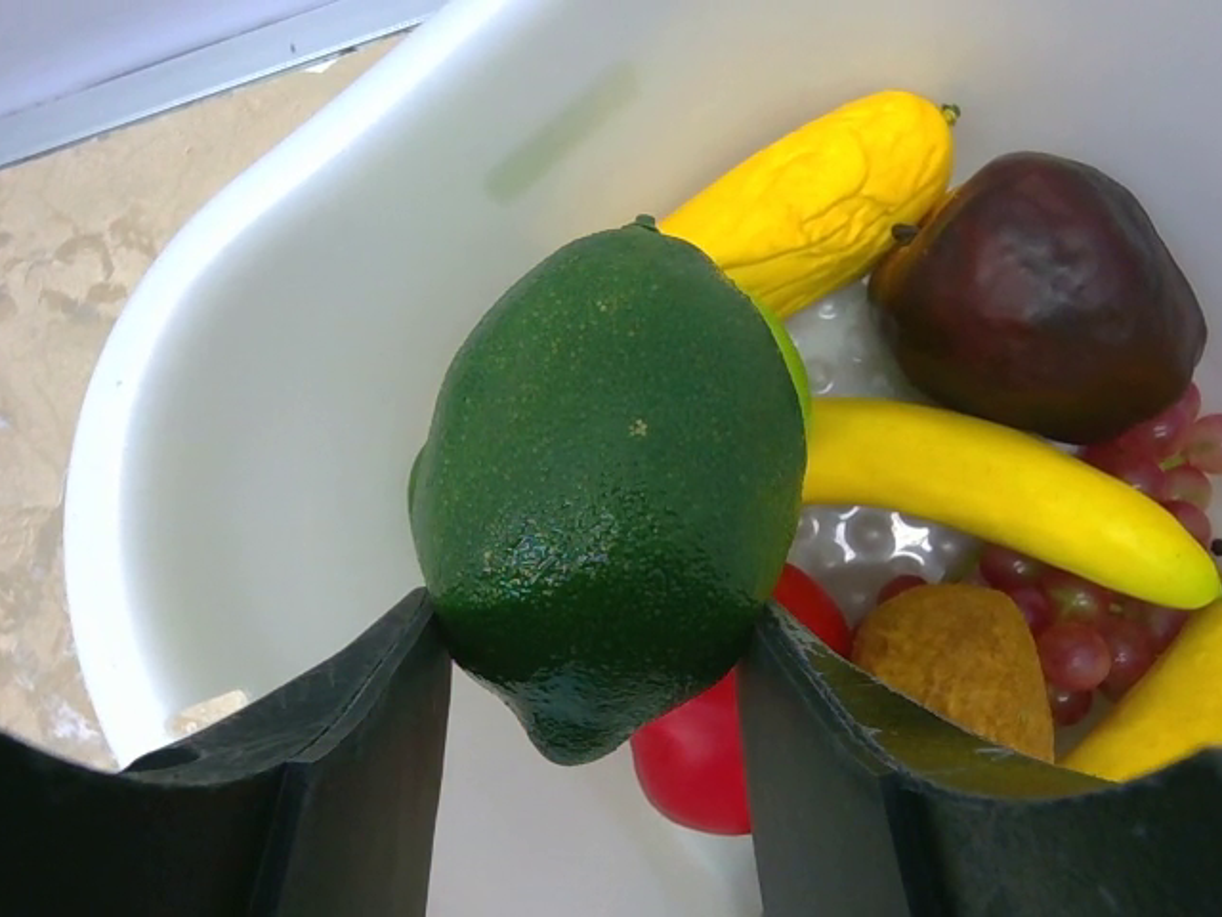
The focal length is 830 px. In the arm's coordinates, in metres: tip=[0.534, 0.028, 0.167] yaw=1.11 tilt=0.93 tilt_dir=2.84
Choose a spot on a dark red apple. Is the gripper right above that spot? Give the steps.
Dark red apple: at (1045, 287)
Spot straight below the gripper: (598, 616)
Gap right in the picture: about 0.098 m
Gap up in the picture: about 0.077 m
Picture right, in the arm's axes = (cos(yaw), sin(yaw)) = (cos(1.11), sin(1.11)) = (0.445, 0.896)
Picture up, in the arm's axes = (-sin(yaw), cos(yaw)) = (-0.896, 0.445)
Move = gap right * picture right + gap up * picture up = 0.098 * (0.445, 0.896) + 0.077 * (-0.896, 0.445) = (-0.025, 0.122) m
Goal = tip + move = (0.534, 0.028) + (-0.025, 0.122) = (0.509, 0.150) m
Distance to move = sqrt((-0.025)^2 + 0.122^2) = 0.125 m
Lined up (within 0.02 m)? 0.125 >= 0.02, so no
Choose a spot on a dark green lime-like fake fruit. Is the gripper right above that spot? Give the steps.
Dark green lime-like fake fruit: at (615, 480)
Spot straight below the gripper: (598, 616)
Gap right in the picture: about 0.010 m
Gap up in the picture: about 0.021 m
Picture right, in the arm's axes = (cos(yaw), sin(yaw)) = (cos(1.11), sin(1.11)) = (0.445, 0.896)
Picture up, in the arm's axes = (-sin(yaw), cos(yaw)) = (-0.896, 0.445)
Move = gap right * picture right + gap up * picture up = 0.010 * (0.445, 0.896) + 0.021 * (-0.896, 0.445) = (-0.014, 0.018) m
Goal = tip + move = (0.534, 0.028) + (-0.014, 0.018) = (0.520, 0.046) m
Distance to move = sqrt((-0.014)^2 + 0.018^2) = 0.023 m
Lined up (within 0.02 m)? 0.023 >= 0.02, so no
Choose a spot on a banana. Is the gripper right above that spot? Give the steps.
Banana: at (990, 488)
Spot straight below the gripper: (598, 616)
Gap right in the picture: about 0.086 m
Gap up in the picture: about 0.028 m
Picture right, in the arm's axes = (cos(yaw), sin(yaw)) = (cos(1.11), sin(1.11)) = (0.445, 0.896)
Picture up, in the arm's axes = (-sin(yaw), cos(yaw)) = (-0.896, 0.445)
Move = gap right * picture right + gap up * picture up = 0.086 * (0.445, 0.896) + 0.028 * (-0.896, 0.445) = (0.013, 0.090) m
Goal = tip + move = (0.534, 0.028) + (0.013, 0.090) = (0.547, 0.118) m
Distance to move = sqrt(0.013^2 + 0.090^2) = 0.091 m
Lined up (within 0.02 m)? 0.091 >= 0.02, so no
